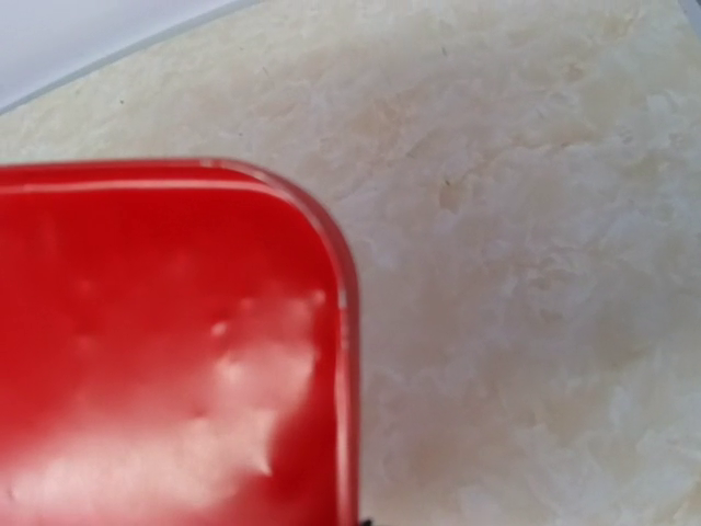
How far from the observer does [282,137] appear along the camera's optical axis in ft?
1.25

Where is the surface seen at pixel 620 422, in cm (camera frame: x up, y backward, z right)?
(-7.5, -24.1, 12.9)

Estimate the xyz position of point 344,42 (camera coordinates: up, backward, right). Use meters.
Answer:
(0.165, -0.401, 0.000)

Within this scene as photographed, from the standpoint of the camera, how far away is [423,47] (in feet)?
1.22

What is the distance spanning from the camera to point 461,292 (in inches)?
11.58

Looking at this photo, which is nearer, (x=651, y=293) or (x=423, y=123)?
(x=651, y=293)

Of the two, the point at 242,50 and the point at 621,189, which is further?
the point at 242,50

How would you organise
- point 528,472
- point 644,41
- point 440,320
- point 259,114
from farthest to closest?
point 259,114, point 644,41, point 440,320, point 528,472

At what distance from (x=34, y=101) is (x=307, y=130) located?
34.4 centimetres

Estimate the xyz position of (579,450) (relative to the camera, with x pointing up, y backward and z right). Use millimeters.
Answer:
(-88, -243, 110)

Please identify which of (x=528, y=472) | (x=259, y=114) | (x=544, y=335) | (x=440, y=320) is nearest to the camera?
(x=528, y=472)

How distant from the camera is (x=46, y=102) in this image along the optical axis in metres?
0.52

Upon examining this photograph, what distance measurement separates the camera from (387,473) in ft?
0.88

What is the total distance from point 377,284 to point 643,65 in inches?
8.41

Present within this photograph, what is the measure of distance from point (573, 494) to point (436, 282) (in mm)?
129

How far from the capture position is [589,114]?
0.31 metres

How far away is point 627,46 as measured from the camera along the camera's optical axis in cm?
31.8

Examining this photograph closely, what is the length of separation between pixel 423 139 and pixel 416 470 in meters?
0.20

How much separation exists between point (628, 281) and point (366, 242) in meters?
0.15

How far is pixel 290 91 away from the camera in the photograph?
0.40 metres

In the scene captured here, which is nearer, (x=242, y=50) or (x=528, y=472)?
(x=528, y=472)

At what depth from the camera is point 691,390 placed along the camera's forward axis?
23.5 cm

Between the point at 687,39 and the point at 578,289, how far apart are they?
7.30 inches
